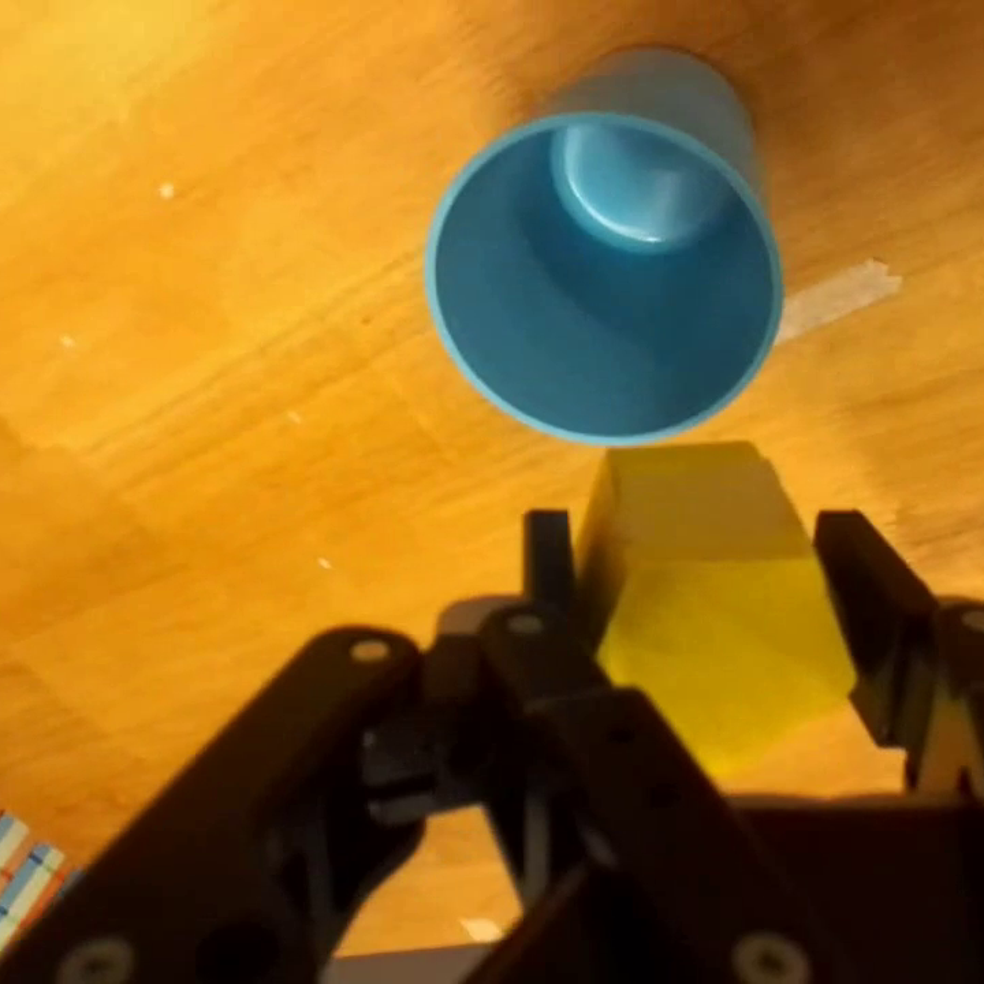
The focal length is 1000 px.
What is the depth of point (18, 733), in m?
0.556
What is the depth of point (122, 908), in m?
0.080
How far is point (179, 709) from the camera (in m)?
0.502
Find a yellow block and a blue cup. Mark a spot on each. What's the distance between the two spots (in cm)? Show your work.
Yellow block: pixel (703, 585), depth ≈ 13.5 cm
Blue cup: pixel (606, 278), depth ≈ 27.3 cm
Gap across the image ≈ 7.1 cm
Depth gap = 27.3 - 13.5 = 13.8 cm
Distance = √(gap across the image² + depth gap²) = √(7.1² + 13.8²) = 15.5 cm
